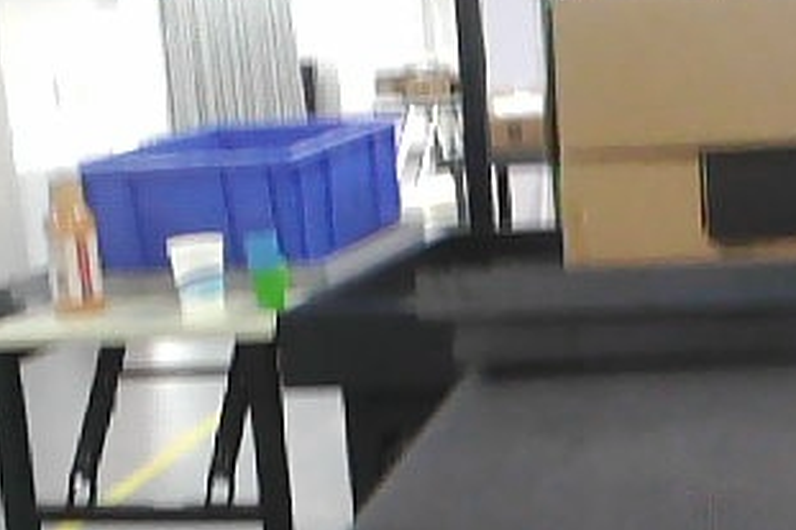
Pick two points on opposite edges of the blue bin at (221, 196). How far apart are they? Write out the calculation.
Actual size ≈ 46.5 cm
Endpoints: (91, 206), (397, 183)
Size in the image = √((397 − 91)² + (206 − 183)²) = 307 px
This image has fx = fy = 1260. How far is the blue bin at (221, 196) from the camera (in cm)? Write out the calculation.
Distance = focal length × actual size / size in the image = 1260 × 46.5 / 307 = 190.8 cm
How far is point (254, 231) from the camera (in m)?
1.78
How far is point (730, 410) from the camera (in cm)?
88.7
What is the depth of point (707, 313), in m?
1.05
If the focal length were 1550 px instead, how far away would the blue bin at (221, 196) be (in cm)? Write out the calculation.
Distance = focal length × actual size / size in the image = 1550 × 46.5 / 307 = 234.8 cm
